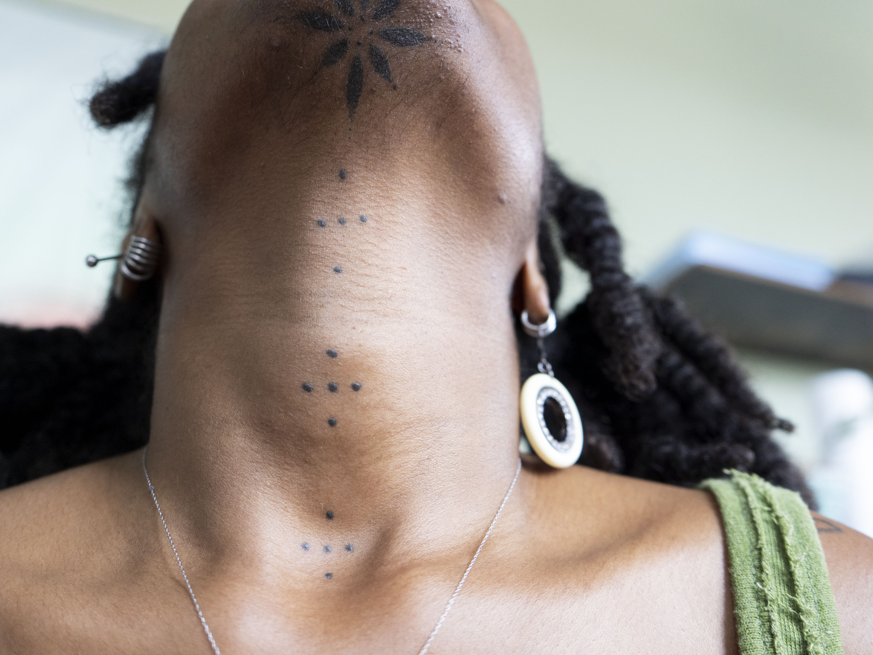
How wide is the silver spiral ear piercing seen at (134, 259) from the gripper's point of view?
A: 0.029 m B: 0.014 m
B
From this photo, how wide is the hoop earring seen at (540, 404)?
0.017 m
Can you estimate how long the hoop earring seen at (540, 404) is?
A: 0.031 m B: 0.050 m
B
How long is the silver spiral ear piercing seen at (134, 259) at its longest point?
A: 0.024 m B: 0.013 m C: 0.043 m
A
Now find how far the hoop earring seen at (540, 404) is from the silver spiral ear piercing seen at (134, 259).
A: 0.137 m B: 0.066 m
A
